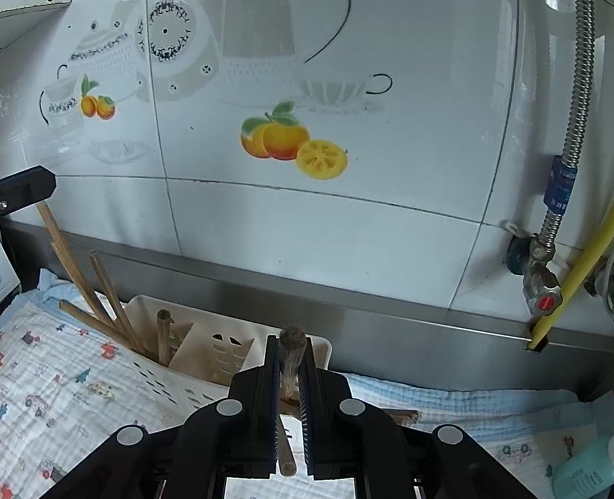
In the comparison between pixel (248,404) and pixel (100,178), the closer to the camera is pixel (248,404).
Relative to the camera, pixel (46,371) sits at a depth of 33.2 cm.
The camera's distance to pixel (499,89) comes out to 19.9 cm.
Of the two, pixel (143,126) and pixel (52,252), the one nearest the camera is pixel (143,126).
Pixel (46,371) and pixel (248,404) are 46.7 cm apart.
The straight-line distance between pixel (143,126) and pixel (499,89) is 34.5 cm.
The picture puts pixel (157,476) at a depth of 5.6 cm.
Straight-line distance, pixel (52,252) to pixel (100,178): 24.3 cm.
